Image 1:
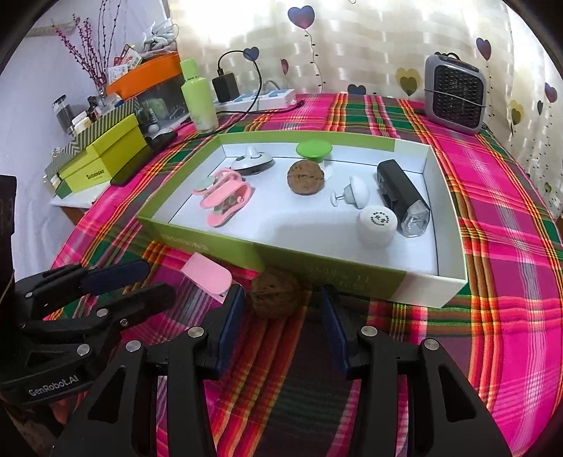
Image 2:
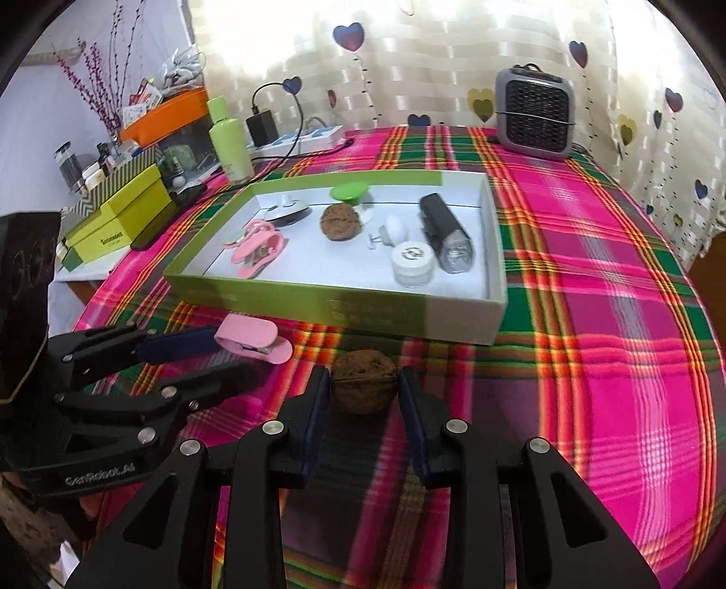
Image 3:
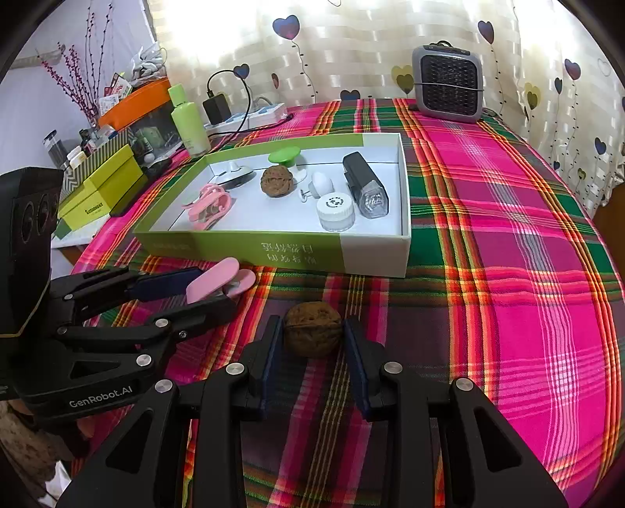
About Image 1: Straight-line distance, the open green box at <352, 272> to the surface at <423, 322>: 5.9 cm.
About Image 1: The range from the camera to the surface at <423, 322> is 10.0 cm.
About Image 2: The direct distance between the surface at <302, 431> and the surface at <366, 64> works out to 58.3 cm.
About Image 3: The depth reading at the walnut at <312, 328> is 10.9 cm.
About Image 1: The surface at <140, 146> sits 41.0 cm from the camera.
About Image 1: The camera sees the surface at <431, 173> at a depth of 15.4 cm.
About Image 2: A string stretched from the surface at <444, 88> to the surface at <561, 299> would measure 48.9 cm.
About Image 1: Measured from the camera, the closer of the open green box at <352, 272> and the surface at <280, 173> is the open green box at <352, 272>.
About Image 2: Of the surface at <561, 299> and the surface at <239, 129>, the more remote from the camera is the surface at <239, 129>.
